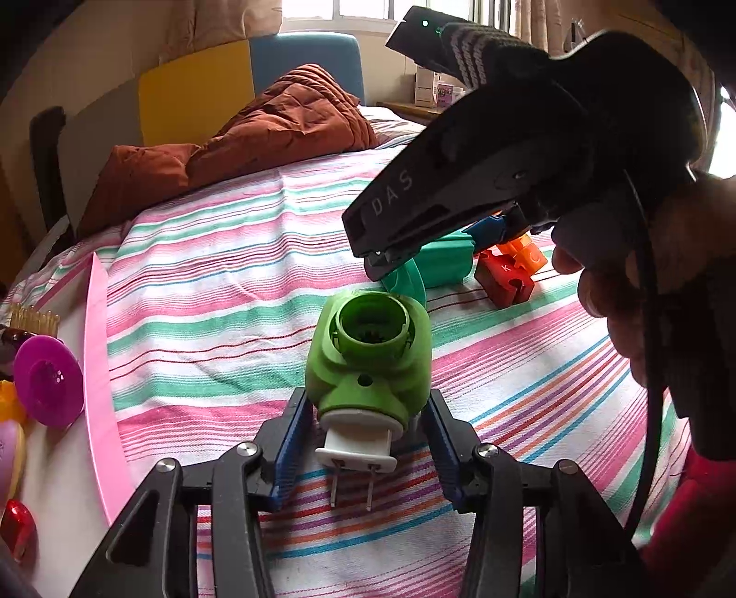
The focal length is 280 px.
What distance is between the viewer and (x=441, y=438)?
0.086 meters

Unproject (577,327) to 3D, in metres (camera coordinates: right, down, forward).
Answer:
(0.146, 0.004, 0.155)

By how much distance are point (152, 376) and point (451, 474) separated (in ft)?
0.489

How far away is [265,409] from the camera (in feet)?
0.386

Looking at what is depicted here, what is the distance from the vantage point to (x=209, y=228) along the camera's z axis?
0.232 meters

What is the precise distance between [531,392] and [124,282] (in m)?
0.306

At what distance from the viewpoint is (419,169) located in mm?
69

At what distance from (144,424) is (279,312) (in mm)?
100

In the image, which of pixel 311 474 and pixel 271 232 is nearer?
pixel 311 474

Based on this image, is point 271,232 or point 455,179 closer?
point 455,179

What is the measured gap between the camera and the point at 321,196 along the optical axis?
27.3cm

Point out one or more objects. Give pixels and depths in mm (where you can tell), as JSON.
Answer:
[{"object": "teal spool", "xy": [444, 267], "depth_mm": 166}, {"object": "striped bedspread", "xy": [207, 285], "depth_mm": 176}, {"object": "red bead", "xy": [18, 525]}, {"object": "pink-rimmed white tray", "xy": [99, 368]}]

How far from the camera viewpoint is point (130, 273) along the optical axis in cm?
18.4

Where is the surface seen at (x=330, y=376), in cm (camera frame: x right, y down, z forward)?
(-1.2, 1.8, 9.2)

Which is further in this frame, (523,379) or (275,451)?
(523,379)

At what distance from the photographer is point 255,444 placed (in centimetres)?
7.7

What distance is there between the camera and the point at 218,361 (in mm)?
134

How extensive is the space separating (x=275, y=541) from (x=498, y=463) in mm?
83
